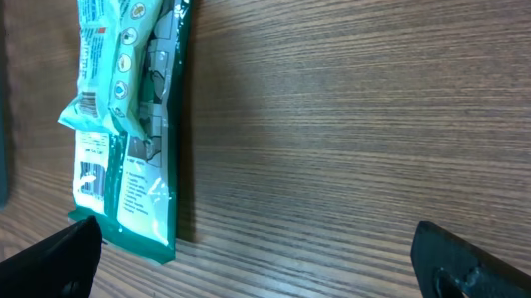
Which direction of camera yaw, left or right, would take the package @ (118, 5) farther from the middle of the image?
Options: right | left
right
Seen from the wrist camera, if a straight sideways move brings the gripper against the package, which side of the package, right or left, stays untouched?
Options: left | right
left
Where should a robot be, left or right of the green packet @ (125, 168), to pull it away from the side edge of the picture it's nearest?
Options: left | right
right
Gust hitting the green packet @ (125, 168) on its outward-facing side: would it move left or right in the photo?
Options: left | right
right
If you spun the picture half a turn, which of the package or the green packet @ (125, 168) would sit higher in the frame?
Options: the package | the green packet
the green packet
